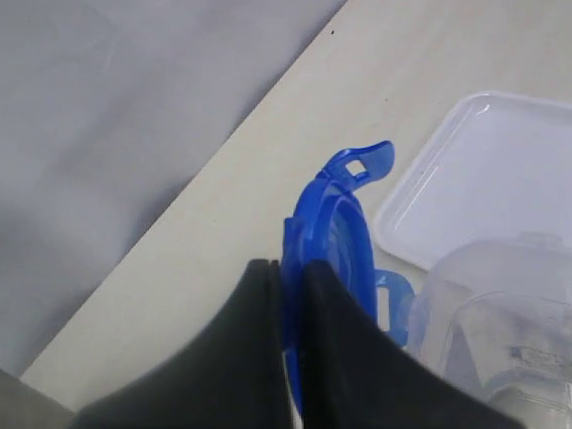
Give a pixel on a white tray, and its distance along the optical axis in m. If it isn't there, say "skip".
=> 521,159, 0.414 metres
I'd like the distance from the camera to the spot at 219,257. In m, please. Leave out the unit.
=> 0.493
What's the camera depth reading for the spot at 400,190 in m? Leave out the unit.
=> 0.440
